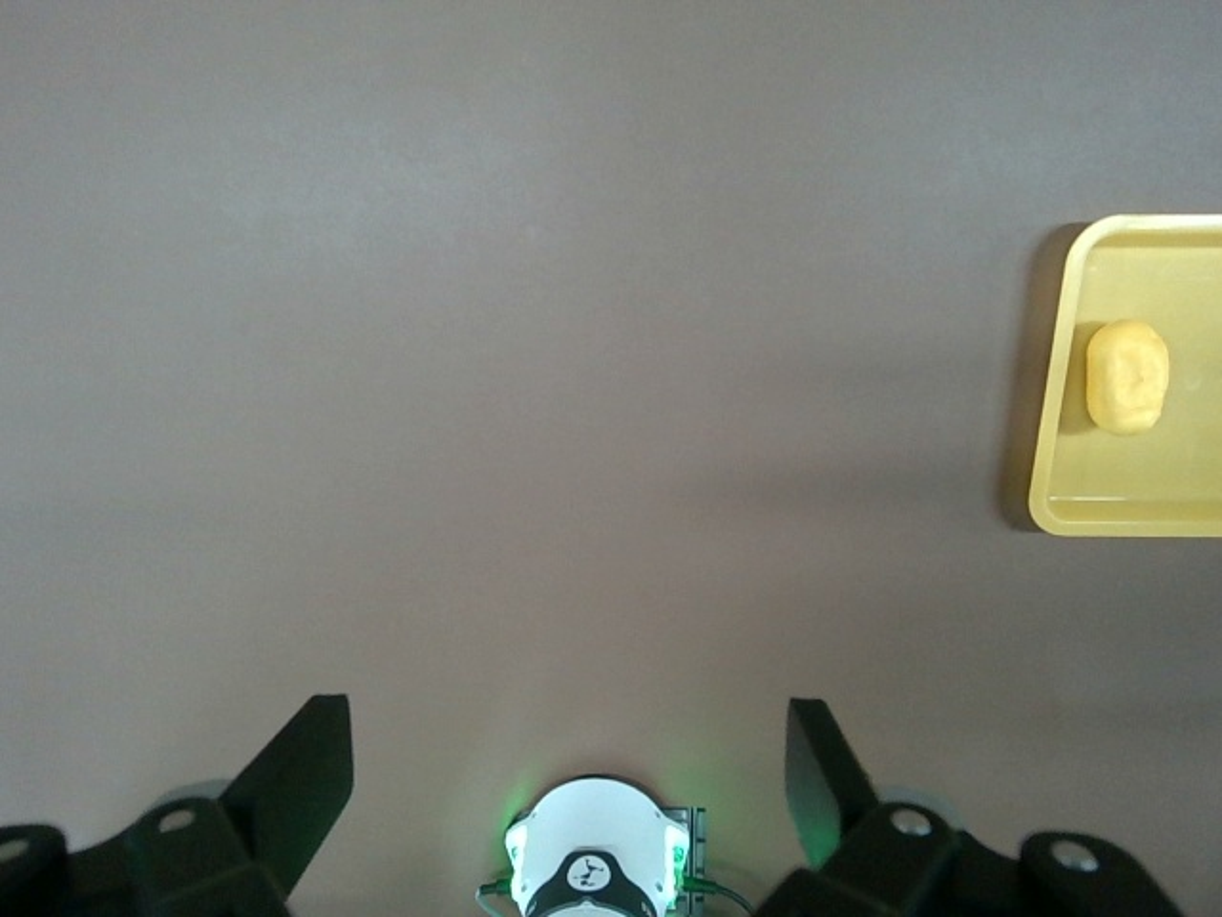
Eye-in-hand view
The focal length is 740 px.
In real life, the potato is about 9 centimeters long.
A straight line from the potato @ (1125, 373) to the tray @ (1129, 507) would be 13 centimeters long.
